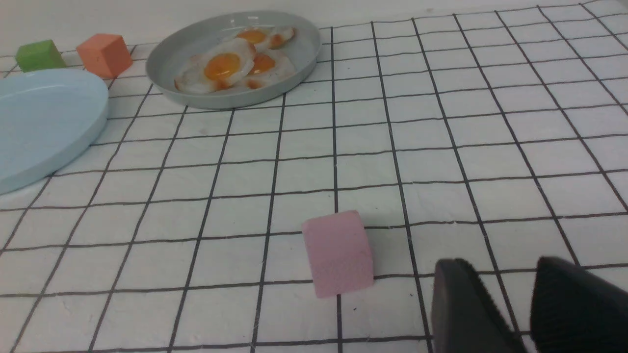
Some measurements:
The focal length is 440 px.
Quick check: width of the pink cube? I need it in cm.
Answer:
3.5cm
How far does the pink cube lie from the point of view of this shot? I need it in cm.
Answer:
24.5cm
